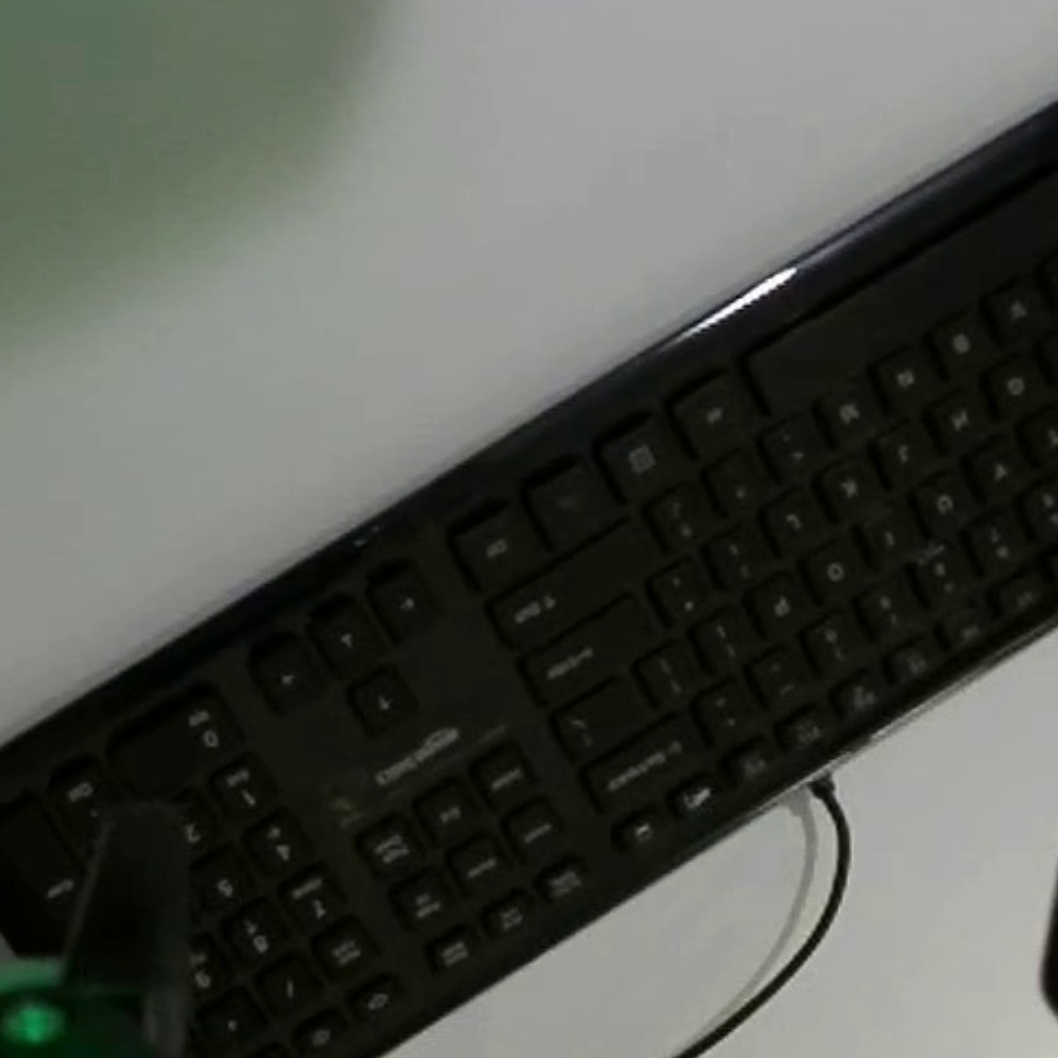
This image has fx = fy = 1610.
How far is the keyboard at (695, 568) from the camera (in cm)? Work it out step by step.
Actual span ≈ 13.5 cm
Edges: (585, 389), (821, 772)
Span in pixels = √((821 − 585)² + (772 − 389)²) = 450 px
Depth = focal length × actual span / span in pixels = 1610 × 13.5 / 450 = 48.3 cm
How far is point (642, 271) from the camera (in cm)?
44.7
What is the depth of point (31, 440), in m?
0.425
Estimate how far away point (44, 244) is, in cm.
41.3
